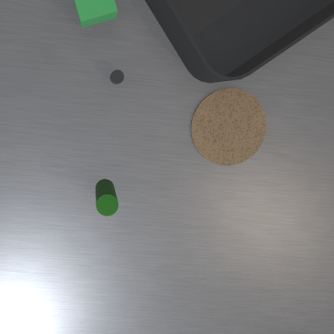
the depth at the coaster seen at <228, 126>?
About 51.4 cm
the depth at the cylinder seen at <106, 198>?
About 42.2 cm
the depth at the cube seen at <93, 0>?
About 42.7 cm
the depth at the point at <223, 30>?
About 49.5 cm
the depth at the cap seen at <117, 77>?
About 46.0 cm
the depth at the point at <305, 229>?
About 56.2 cm
